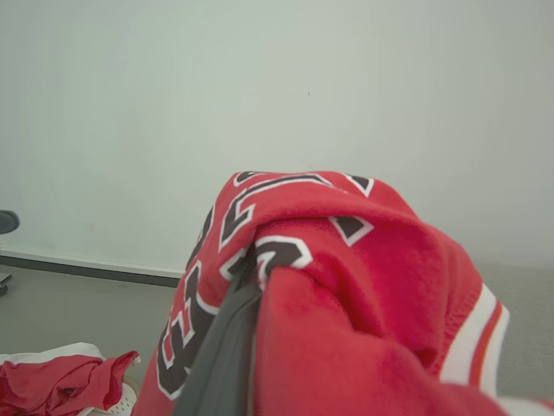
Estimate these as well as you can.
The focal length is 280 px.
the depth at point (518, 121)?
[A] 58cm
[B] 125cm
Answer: [A]
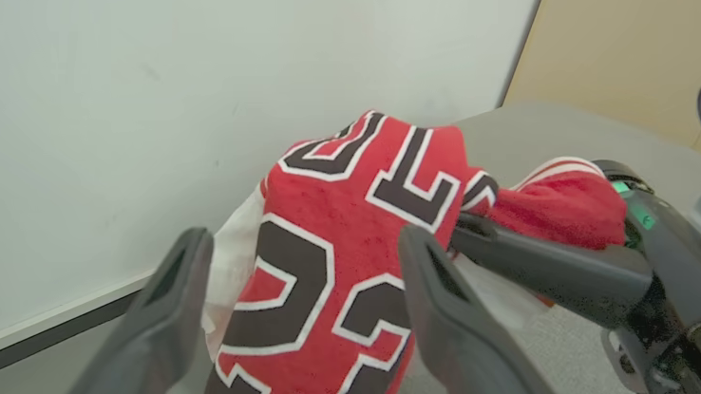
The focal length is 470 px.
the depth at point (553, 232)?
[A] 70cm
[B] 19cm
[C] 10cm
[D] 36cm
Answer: [B]
